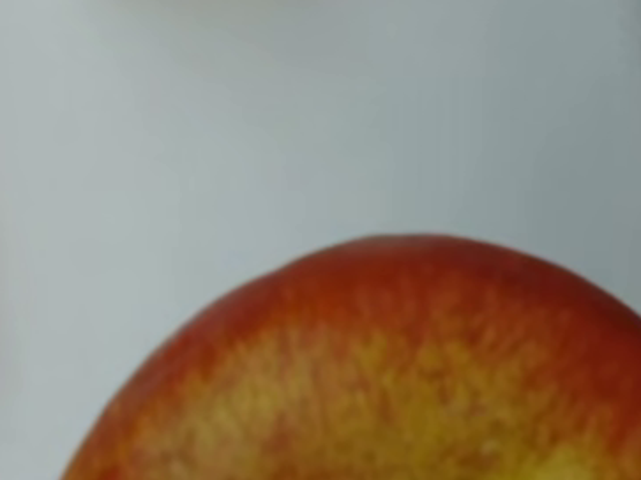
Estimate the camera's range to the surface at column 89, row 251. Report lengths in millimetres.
Estimated at 281 millimetres.
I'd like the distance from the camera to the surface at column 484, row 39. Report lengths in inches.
Approximately 11.5 inches.
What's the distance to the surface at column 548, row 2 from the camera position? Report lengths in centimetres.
That's 29.3 centimetres.
